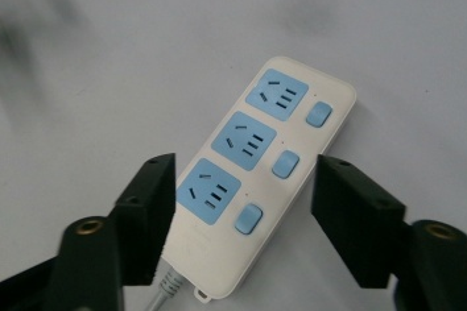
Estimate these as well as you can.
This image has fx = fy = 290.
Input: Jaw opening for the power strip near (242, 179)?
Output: ~6.9 centimeters
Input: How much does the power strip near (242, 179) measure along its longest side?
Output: ~16.1 centimeters
